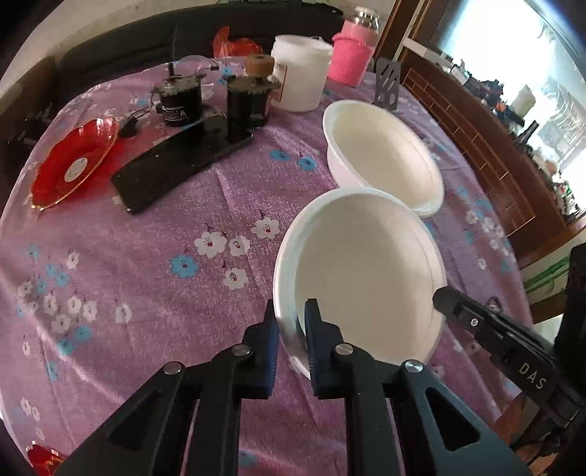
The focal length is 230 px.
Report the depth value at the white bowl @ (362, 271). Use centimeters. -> 16.6 centimeters
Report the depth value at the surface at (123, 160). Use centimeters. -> 20.1 centimeters
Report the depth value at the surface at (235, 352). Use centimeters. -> 7.7 centimeters
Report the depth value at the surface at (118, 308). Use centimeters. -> 14.2 centimeters
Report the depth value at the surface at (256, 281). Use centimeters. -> 17.7 centimeters
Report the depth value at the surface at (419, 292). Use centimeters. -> 15.1 centimeters
